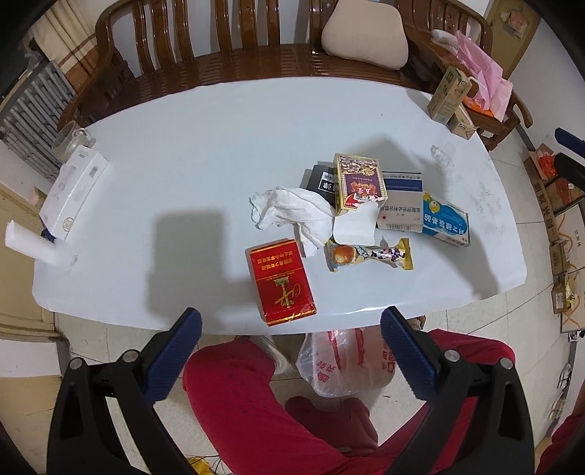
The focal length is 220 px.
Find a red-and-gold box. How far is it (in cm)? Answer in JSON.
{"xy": [280, 280], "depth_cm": 23.9}
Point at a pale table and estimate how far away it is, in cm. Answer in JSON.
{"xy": [183, 164], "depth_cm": 31.0}
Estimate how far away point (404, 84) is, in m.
0.730
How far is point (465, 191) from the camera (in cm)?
30.2
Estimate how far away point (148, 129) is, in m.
0.338
